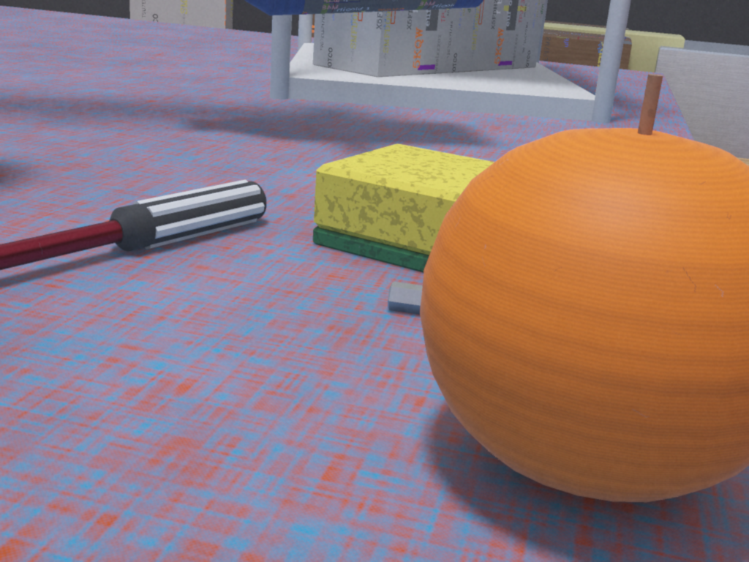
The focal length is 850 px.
Input: depth of the screwdriver at pixel (149, 223)
Measure in millimeters.
Output: 266 millimeters
Input: Depth of the point at (382, 167) from the viewer in millimeters?
Output: 285 millimeters
Input: how far away is the screwdriver at pixel (149, 223) from the point at (382, 167)
Measure in millimeters.
Output: 78 millimeters
Input: Camera distance of the point at (431, 224) in millimeters?
Output: 265 millimeters
Input: What is the depth value of the point at (199, 116) in millimeters?
Output: 497 millimeters
Input: Give me the range from the camera to the point at (519, 521). Measure in millimeters.
Output: 153 millimeters
Input: Pick the nearer of the point at (425, 179) and the point at (547, 450).
Output: The point at (547, 450)
